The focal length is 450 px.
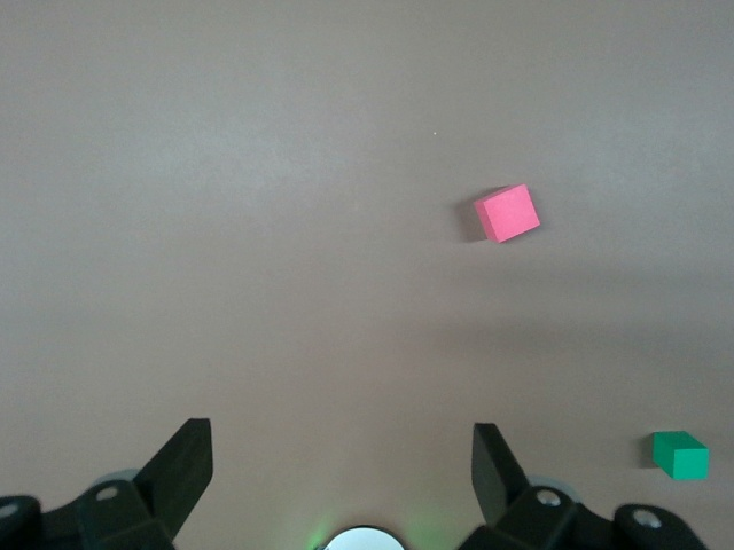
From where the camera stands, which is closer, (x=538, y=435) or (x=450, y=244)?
(x=450, y=244)

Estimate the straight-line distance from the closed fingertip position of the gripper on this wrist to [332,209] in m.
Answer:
0.509

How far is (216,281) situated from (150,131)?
9.17 inches

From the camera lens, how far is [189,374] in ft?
2.273

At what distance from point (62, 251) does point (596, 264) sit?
0.797 m

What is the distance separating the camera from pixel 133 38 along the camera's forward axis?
0.610m

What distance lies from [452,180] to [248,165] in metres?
0.293

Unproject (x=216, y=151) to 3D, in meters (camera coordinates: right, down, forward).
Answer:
(-0.221, -0.184, 0.634)

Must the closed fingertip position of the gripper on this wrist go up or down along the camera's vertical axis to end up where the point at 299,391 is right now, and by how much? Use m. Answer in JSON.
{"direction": "down", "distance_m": 0.112}

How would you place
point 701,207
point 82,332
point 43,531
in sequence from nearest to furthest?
point 43,531 → point 701,207 → point 82,332

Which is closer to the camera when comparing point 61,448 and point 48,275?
point 48,275

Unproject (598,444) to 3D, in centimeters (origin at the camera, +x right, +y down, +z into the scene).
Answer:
(35.9, 25.9, 69.7)

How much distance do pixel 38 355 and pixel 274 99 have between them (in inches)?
21.41

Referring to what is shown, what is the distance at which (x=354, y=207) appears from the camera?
0.643m

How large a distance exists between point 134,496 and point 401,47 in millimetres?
629

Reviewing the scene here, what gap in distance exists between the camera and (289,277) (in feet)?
2.175

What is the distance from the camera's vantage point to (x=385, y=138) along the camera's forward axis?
0.625 metres

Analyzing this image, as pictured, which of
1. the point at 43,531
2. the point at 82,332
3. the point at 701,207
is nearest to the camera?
the point at 43,531

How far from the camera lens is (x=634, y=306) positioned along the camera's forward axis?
2.159 ft

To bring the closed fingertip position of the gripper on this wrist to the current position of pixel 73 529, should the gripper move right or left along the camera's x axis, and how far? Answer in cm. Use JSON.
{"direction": "left", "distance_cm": 5.6}

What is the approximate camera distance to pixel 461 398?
689 millimetres

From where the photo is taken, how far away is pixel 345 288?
0.664 meters

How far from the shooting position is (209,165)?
63.7 centimetres

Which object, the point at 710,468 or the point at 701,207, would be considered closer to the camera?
the point at 701,207

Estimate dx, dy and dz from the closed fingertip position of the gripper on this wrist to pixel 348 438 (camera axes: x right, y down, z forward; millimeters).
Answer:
(-25, 190, 541)

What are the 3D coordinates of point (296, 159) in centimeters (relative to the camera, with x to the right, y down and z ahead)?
(-10.6, -17.1, 63.3)

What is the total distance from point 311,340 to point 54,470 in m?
0.488
